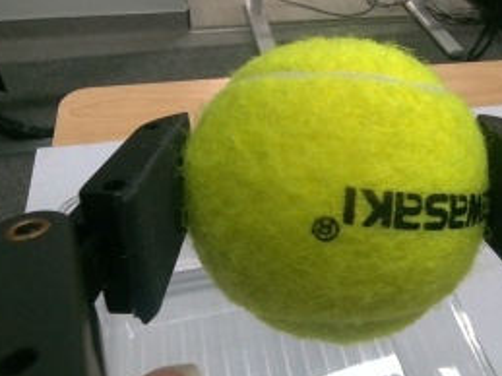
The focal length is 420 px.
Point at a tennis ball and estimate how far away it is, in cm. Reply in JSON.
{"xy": [336, 154], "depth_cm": 8.0}
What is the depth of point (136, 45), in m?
1.550
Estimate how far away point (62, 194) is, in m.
0.279
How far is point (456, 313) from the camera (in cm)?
17.1
